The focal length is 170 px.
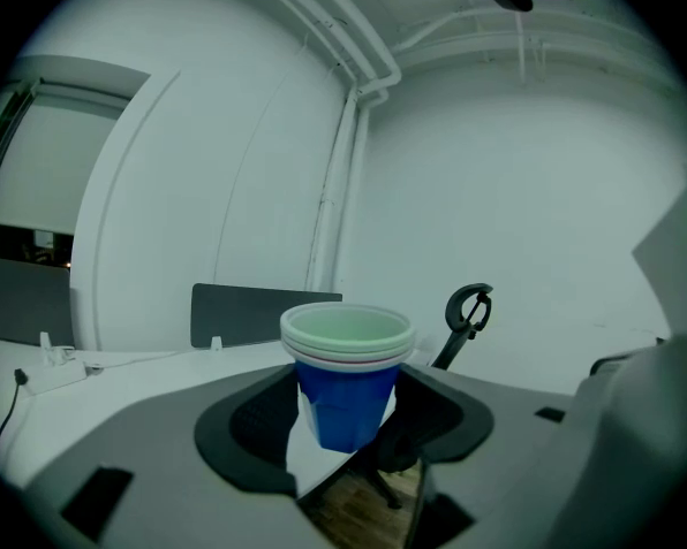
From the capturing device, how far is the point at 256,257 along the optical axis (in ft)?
2.549

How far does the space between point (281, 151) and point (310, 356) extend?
41.44 inches

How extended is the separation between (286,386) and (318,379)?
0.018 metres

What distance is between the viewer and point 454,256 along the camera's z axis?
919 mm

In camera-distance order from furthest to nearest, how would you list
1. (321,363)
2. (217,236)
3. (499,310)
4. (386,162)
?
(386,162) → (499,310) → (217,236) → (321,363)

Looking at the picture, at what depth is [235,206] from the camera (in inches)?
26.46

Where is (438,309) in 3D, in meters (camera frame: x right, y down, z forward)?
(0.560, 0.201, 0.935)

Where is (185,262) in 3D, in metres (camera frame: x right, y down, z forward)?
(-0.608, -0.050, 0.538)

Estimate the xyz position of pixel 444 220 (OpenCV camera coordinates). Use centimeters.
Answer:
(62.5, -34.4, 97.4)

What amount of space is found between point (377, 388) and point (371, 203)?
1357 mm

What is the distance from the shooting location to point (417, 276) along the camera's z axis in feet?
3.366

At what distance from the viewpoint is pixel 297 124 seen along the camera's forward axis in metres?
0.835

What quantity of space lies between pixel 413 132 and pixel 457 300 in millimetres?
1459

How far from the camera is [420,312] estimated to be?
3.240 ft

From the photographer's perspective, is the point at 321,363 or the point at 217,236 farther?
the point at 217,236

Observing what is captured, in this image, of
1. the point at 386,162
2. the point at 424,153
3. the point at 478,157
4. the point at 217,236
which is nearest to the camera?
the point at 217,236

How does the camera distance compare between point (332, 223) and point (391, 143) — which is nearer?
point (332, 223)

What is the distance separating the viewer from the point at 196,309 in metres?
0.494

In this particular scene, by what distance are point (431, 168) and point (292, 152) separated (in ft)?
3.041

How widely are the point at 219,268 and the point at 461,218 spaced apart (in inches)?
51.39

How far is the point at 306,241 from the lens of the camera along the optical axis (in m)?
1.000

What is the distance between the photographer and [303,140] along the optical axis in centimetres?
88.9

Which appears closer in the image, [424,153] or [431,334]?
[431,334]
